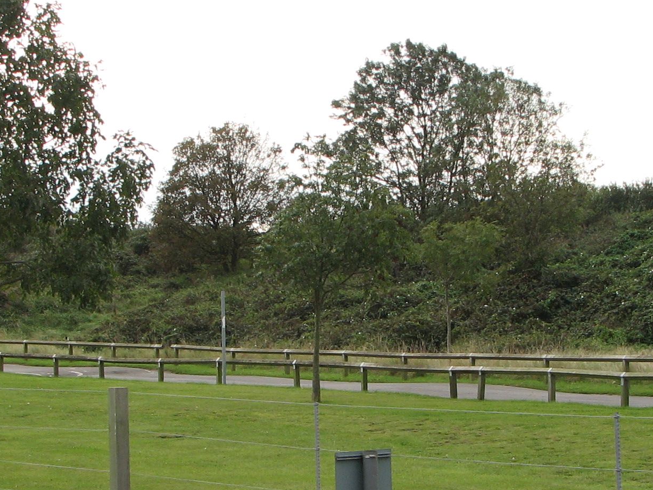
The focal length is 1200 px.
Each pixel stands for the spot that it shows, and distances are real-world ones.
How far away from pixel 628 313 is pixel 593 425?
23.2 metres

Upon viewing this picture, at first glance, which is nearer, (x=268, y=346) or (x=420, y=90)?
(x=268, y=346)

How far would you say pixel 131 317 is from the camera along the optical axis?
55.8 m

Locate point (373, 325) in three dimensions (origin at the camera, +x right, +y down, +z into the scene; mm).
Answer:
(1854, 3191, 47633)

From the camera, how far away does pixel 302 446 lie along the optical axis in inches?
759

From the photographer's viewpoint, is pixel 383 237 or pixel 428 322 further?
pixel 428 322

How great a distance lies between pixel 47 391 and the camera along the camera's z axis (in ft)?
96.6

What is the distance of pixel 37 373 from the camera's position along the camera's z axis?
35.7 meters

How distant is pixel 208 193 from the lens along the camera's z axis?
6480cm

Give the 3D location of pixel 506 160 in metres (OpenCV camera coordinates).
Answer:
(7.57, -3.53, 51.06)

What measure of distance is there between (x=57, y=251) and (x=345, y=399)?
36.0 feet

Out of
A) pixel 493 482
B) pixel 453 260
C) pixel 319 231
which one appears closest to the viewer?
pixel 493 482

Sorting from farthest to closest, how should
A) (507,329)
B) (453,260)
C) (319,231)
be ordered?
1. (507,329)
2. (453,260)
3. (319,231)

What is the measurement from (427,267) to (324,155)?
27.6 metres

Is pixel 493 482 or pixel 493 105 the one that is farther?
pixel 493 105

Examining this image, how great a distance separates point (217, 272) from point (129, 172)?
153ft

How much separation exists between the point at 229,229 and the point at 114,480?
53.3m

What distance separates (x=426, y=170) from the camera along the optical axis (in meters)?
59.2

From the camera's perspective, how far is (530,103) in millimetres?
52021

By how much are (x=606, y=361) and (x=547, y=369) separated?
229 inches

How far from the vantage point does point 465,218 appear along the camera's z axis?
177ft

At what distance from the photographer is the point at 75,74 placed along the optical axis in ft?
54.1

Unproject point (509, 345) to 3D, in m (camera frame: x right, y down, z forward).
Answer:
(6.32, 3.49, 41.64)
